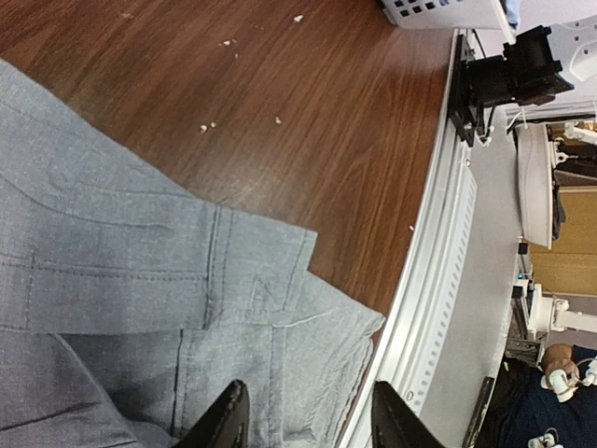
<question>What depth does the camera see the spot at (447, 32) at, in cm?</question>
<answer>35.2 cm</answer>
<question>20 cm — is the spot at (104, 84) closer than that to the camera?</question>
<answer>yes</answer>
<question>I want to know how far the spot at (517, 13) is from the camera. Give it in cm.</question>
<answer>19.0 cm</answer>
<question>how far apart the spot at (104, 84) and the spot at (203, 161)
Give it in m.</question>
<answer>0.056 m</answer>
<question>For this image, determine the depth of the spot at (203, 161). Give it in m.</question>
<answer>0.131 m</answer>
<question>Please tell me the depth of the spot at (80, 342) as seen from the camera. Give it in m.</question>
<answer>0.091 m</answer>
